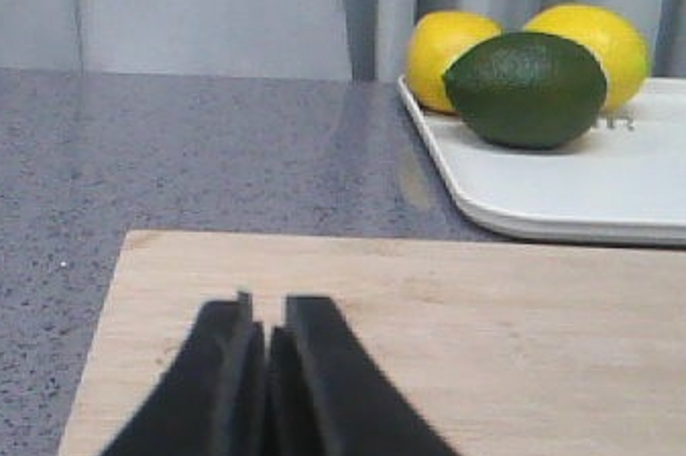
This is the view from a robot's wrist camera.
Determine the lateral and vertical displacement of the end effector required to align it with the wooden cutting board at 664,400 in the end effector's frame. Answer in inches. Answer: Go 5 in to the right and 4 in down.
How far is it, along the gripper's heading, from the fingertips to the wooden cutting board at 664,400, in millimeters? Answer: That'd be 146 mm.
